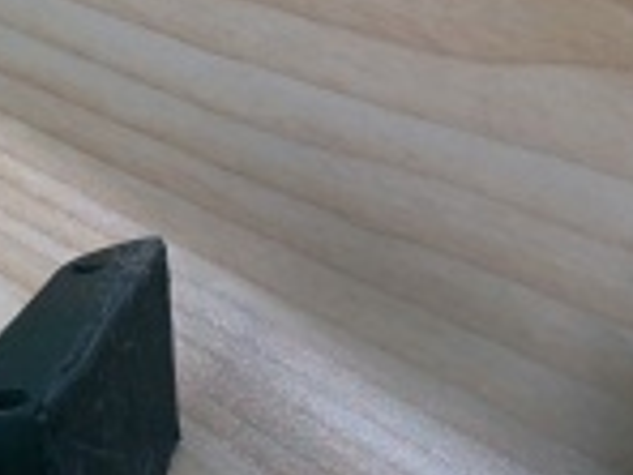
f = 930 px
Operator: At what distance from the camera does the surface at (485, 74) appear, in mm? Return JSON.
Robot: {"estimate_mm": 131}
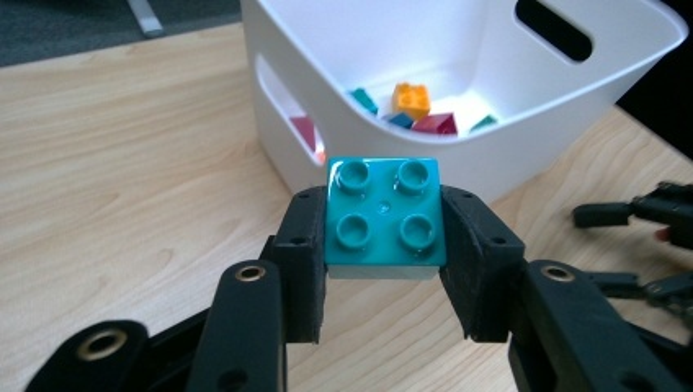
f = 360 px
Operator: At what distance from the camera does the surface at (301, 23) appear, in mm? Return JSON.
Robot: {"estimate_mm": 266}
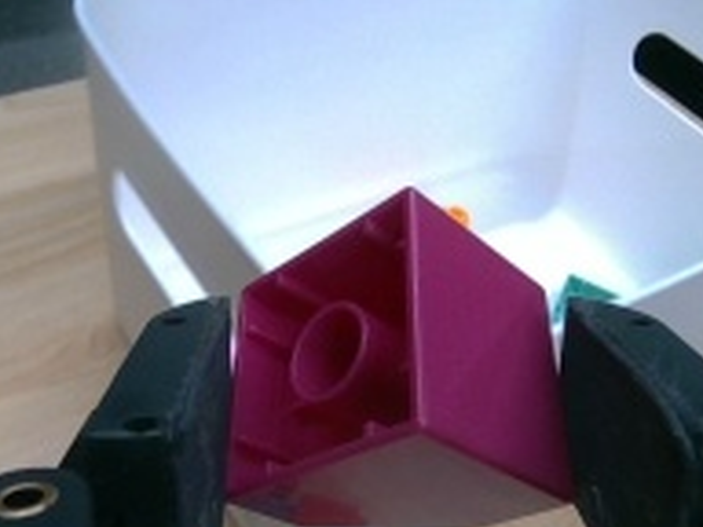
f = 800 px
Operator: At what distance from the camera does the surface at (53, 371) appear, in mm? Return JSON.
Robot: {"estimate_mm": 315}
